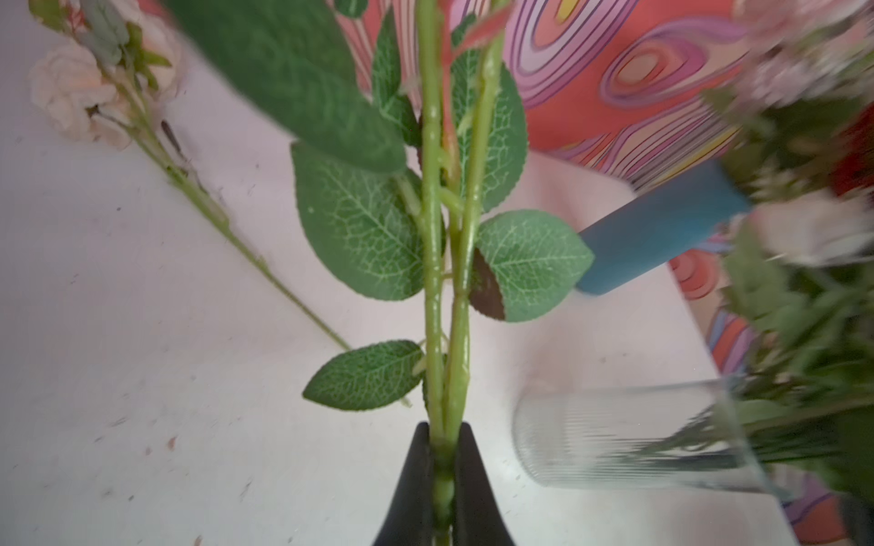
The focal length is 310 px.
**Turning the image 90 degrees counterclockwise, in which half would the cream peony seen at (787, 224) land, bottom or top? Format: JSON**
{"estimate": "top"}

**Using a heat-style depth colormap where near is light and far is dark, would the cream peony or the blue vase be the lighter patch? Answer the blue vase or the cream peony. Format: JSON**
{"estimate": "the cream peony"}

**For an observer way out past the blue vase and the cream peony, facing the camera, which would be the background object, the blue vase or the cream peony? Format: JSON**
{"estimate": "the cream peony"}

**Is the cream peony farther from the left or right edge of the photo? Format: JSON**
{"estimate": "left"}

